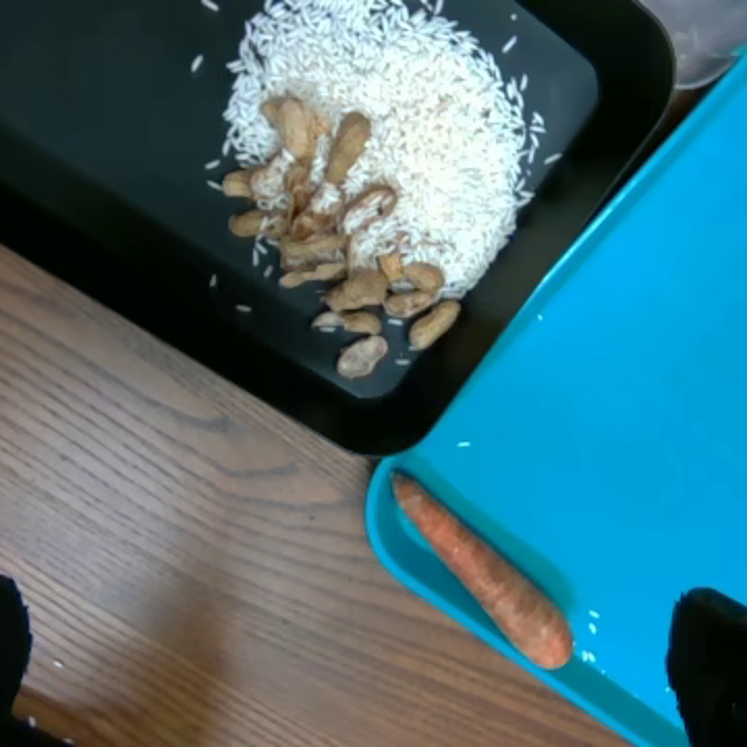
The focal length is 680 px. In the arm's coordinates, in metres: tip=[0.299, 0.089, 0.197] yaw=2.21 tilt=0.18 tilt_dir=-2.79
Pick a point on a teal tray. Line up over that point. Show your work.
Teal tray: at (725, 426)
Going straight down, the gripper lands at: (326, 324)
Error right in the image ≈ 0.185 m
Error up in the image ≈ -0.049 m
Image right, in the arm's axes = (cos(yaw), sin(yaw)) = (cos(2.21), sin(2.21)) = (-0.597, 0.803)
Image up, in the arm's axes = (-sin(yaw), cos(yaw)) = (-0.803, -0.597)
Move = error right × image right + error up × image up = 0.185 × (-0.597, 0.803) + (-0.049) × (-0.803, -0.597) = (-0.071, 0.178) m
Target = tip + move = (0.299, 0.089) + (-0.071, 0.178) = (0.228, 0.267) m
Distance to move = √((-0.071)² + 0.178²) = 0.192 m
Lined up before moving (within 0.02 m)? 0.192 ≥ 0.02, so no
